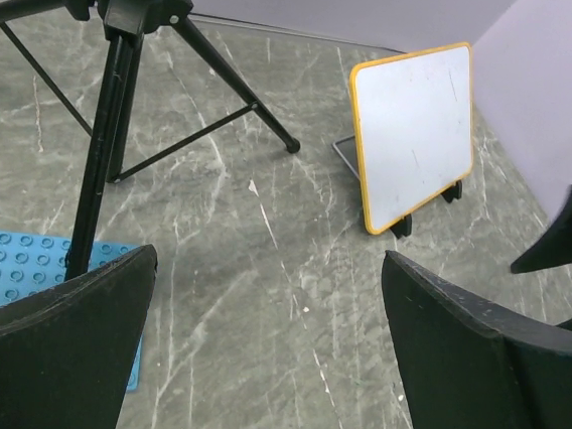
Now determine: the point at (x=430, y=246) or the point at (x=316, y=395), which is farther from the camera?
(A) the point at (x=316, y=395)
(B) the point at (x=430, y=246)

(B) the point at (x=430, y=246)

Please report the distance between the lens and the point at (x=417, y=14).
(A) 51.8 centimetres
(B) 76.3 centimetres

(B) 76.3 centimetres

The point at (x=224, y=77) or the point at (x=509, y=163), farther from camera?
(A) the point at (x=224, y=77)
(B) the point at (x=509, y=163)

(B) the point at (x=509, y=163)

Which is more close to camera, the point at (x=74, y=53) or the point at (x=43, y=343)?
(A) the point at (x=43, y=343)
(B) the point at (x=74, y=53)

(A) the point at (x=43, y=343)

